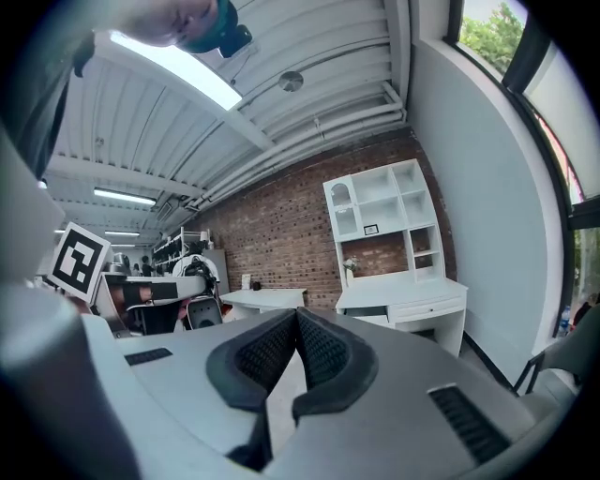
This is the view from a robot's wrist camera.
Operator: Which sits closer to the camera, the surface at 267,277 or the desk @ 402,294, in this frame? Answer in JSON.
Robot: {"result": "desk @ 402,294"}
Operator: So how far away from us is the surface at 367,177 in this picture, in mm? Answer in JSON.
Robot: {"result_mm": 1339}
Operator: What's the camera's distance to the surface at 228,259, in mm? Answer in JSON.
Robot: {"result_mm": 2465}
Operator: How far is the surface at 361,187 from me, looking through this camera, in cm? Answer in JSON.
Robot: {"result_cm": 146.8}
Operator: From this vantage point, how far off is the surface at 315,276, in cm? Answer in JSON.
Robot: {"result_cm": 173.6}
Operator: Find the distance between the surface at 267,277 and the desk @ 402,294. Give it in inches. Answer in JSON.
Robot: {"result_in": 67.6}
